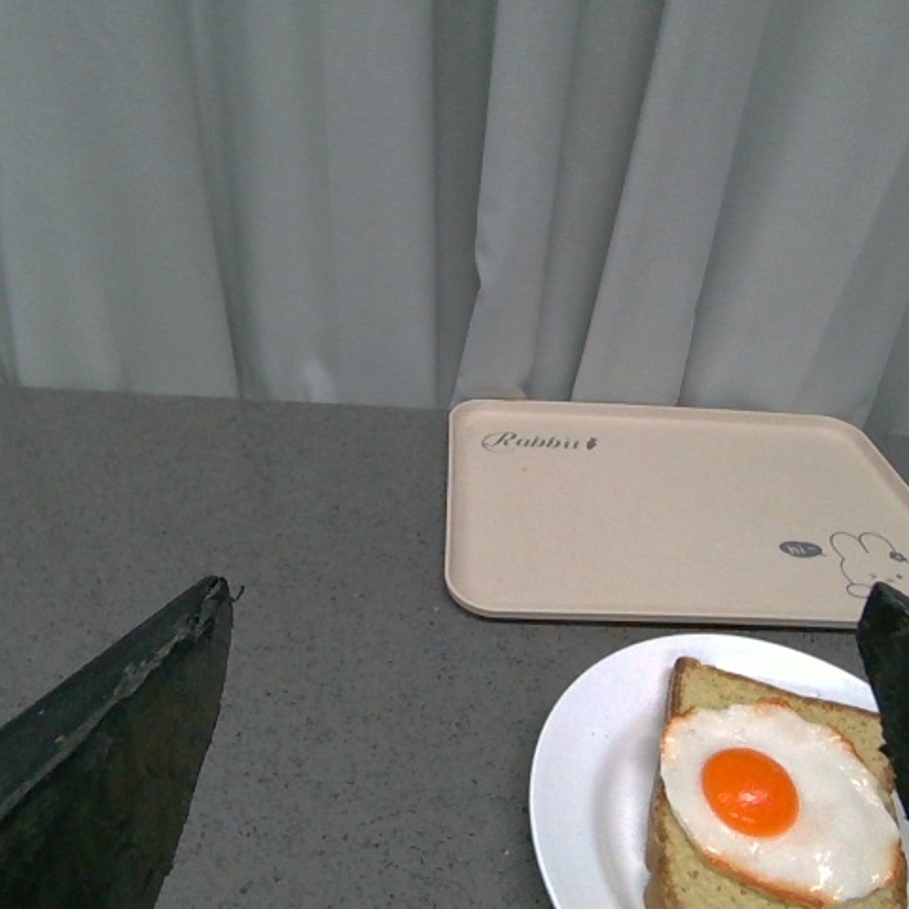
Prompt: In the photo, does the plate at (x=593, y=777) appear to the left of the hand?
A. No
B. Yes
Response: A.

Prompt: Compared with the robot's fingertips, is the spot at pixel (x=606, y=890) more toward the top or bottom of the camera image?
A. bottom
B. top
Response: A.

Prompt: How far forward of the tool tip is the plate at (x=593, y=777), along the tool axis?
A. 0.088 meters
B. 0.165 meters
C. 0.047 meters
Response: B.

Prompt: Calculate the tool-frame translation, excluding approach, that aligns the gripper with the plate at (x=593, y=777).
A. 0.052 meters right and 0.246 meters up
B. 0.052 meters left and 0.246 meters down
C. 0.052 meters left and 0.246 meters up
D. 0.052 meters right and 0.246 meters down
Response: D.

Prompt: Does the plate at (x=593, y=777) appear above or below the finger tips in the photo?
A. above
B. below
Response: B.

